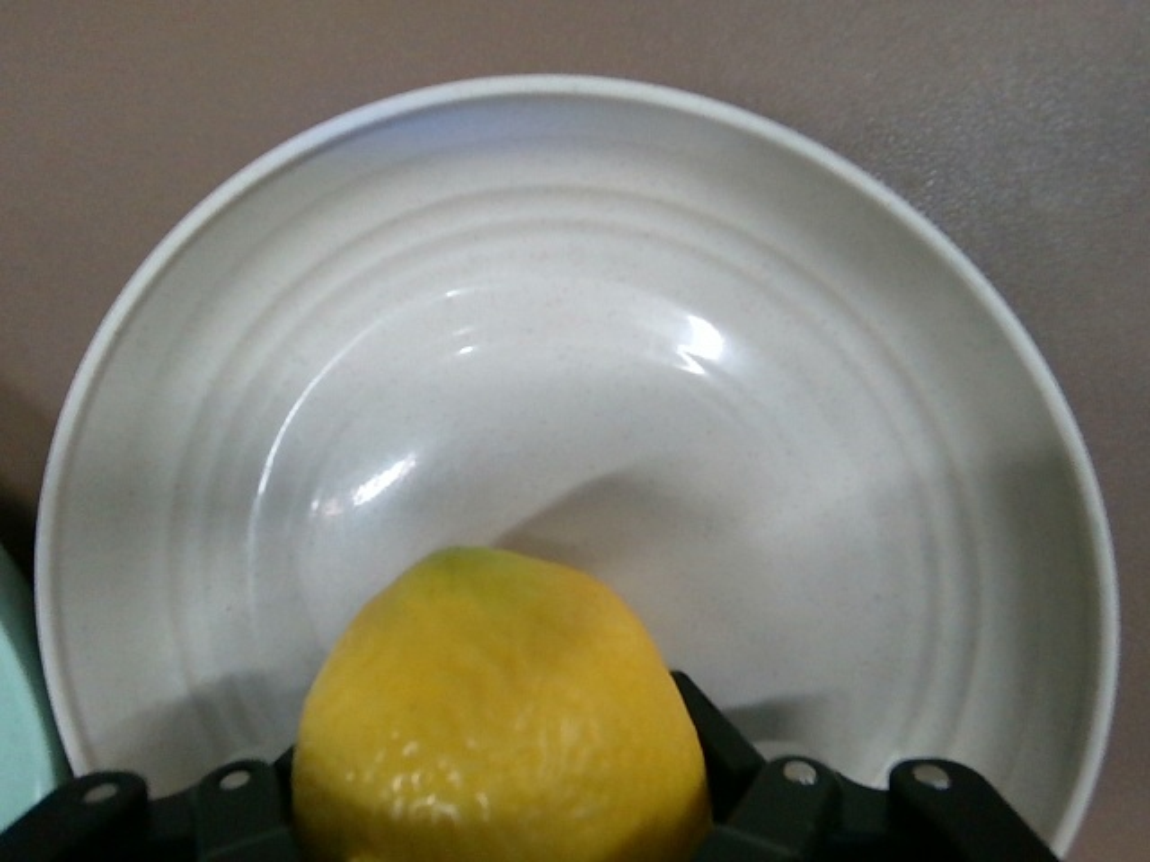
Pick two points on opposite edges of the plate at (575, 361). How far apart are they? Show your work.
Actual span ≈ 18.0 cm
Edges: (62, 417), (1095, 483)
Span in the image = √((1095 − 62)² + (483 − 417)²) = 1035 px
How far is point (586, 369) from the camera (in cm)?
13.8
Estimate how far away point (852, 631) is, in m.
0.137
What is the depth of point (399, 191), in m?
0.127
